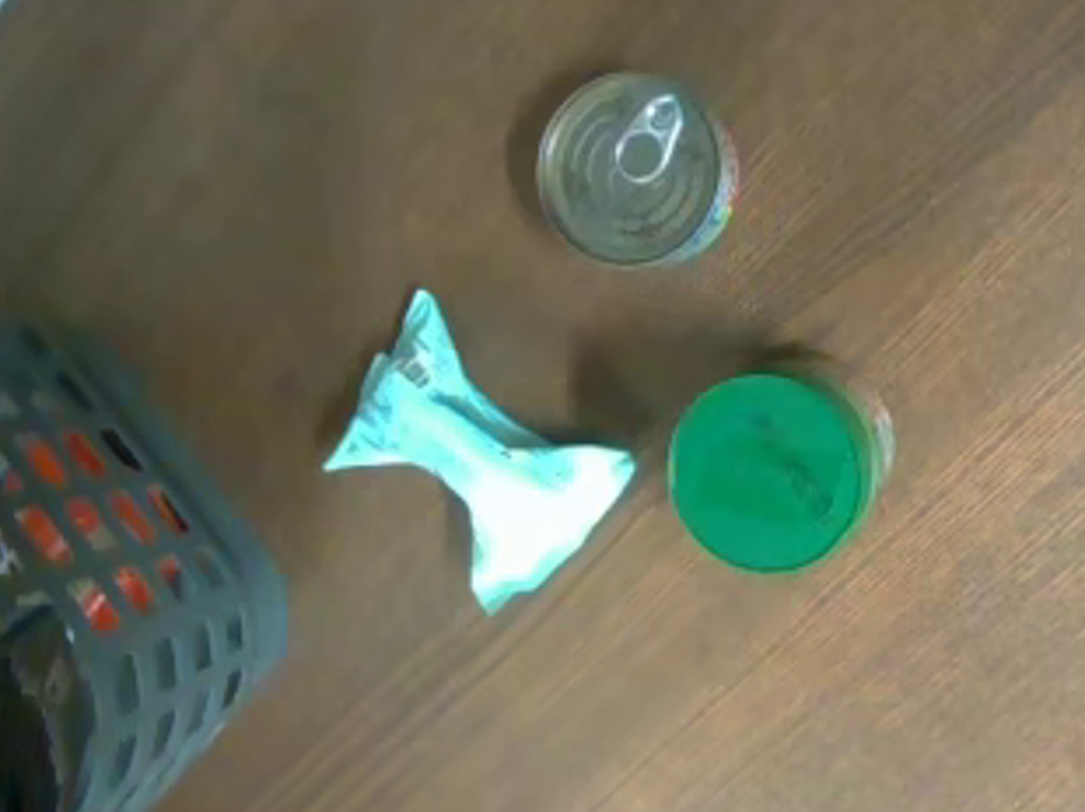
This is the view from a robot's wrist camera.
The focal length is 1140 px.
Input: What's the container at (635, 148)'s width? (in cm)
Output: 8.0 centimeters.
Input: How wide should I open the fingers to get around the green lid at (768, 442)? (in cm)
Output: 6.7 centimeters.
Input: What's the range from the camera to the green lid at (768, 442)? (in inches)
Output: 14.7 inches.
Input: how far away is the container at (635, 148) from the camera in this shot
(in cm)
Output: 44.2 centimeters.
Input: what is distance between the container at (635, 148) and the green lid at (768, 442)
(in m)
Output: 0.132 meters.
